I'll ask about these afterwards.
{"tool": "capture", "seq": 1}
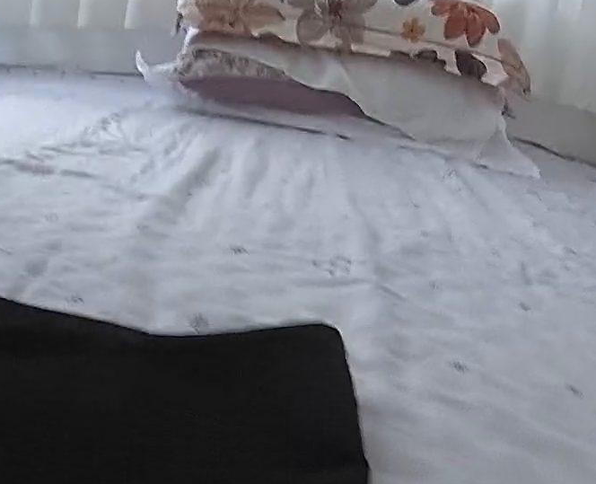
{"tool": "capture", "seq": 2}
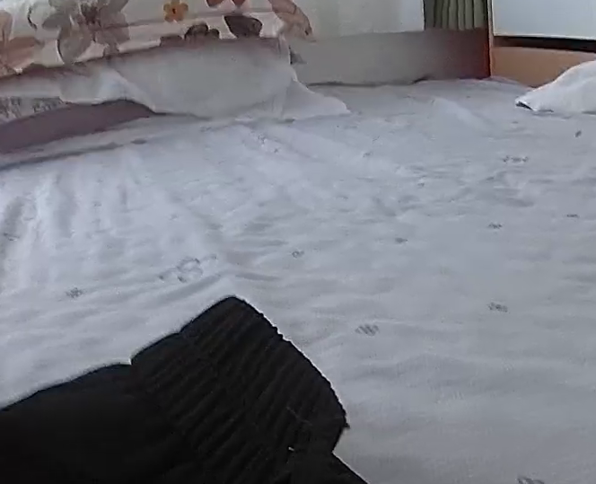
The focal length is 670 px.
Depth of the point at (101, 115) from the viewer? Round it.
I'd estimate 45 in.
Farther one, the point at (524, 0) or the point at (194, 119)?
The point at (524, 0) sits farther back.
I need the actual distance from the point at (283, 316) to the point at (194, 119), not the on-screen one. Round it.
Roughly 35 in.
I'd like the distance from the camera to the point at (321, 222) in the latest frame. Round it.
Somewhere near 22 in.
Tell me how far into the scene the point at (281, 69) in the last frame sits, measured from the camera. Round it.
Estimated at 49 in.
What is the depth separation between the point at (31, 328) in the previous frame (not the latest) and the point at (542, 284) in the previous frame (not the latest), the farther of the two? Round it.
That's about 11 in.
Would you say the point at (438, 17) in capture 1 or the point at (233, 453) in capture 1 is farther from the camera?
I think the point at (438, 17) in capture 1.
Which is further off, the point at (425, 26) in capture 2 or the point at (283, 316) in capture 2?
The point at (425, 26) in capture 2, it's more distant.
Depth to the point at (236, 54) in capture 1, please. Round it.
Its depth is about 49 in.
